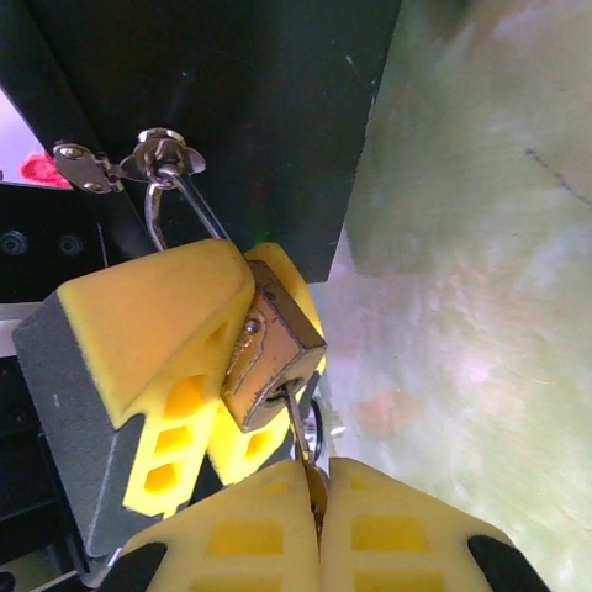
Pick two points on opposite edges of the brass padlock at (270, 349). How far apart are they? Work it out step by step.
Physical span ≈ 1.8 cm
Endpoints: (236, 343), (319, 359)
Span in pixels = √((319 - 236)² + (359 - 343)²) = 85 px
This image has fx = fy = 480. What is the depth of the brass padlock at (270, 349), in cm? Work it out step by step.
Distance = focal length · physical span / span in pixels = 480 · 1.8 / 85 = 10.2 cm
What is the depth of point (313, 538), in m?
0.064
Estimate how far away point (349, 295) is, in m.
0.243
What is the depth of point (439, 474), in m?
0.167
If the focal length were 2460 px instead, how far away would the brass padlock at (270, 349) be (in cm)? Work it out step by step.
Distance = focal length · physical span / span in pixels = 2460 · 1.8 / 85 = 52.1 cm
